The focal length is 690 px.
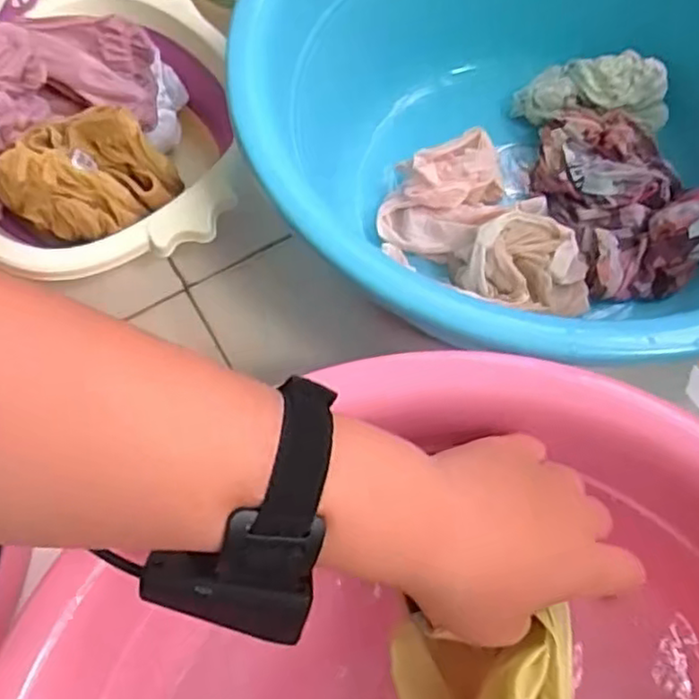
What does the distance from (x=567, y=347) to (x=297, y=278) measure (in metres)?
0.308

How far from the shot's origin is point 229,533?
24.5cm

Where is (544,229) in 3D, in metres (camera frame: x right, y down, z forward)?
(0.155, -0.095, 0.552)

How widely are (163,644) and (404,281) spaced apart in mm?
262

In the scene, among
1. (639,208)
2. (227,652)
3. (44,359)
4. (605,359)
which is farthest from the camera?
(639,208)

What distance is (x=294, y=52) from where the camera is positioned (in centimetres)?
52.0

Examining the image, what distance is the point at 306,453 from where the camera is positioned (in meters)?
0.255

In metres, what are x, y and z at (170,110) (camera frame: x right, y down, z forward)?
(-0.157, -0.210, 0.611)

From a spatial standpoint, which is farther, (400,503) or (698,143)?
(698,143)

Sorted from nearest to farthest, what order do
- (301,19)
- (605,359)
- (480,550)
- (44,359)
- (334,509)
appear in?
(44,359) → (334,509) → (480,550) → (605,359) → (301,19)

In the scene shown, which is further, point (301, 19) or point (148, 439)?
point (301, 19)

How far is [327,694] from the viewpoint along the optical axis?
1.413 feet

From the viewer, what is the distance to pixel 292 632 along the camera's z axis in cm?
29.5

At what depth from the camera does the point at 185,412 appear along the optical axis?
0.230 metres

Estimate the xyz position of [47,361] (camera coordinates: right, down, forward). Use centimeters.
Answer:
(-9.1, 0.4, 20.9)

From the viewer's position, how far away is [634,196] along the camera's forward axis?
22.31 inches

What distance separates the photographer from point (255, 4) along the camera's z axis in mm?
476

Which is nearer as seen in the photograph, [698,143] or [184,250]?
[184,250]

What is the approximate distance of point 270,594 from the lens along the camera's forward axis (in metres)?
0.287

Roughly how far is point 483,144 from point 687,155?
25.7cm

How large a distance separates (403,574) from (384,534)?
0.024 metres

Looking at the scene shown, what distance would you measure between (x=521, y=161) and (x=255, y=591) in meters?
0.486

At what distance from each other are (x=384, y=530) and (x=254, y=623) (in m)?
0.076
